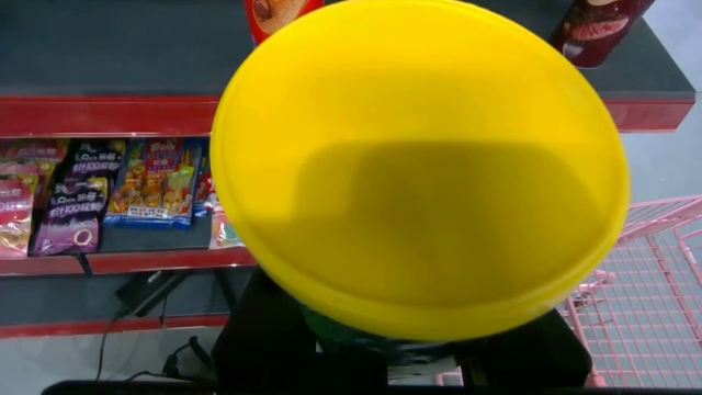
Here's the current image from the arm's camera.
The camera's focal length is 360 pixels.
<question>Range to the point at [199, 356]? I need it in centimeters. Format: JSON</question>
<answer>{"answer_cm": 105.6}</answer>
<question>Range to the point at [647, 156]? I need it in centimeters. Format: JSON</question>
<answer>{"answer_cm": 160.7}</answer>
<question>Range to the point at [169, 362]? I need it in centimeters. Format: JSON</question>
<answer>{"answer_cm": 103.0}</answer>
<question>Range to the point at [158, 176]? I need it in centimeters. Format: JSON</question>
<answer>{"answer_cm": 72.7}</answer>
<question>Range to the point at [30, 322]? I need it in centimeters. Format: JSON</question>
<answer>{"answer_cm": 98.9}</answer>
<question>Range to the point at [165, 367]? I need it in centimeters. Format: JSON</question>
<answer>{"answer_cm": 102.4}</answer>
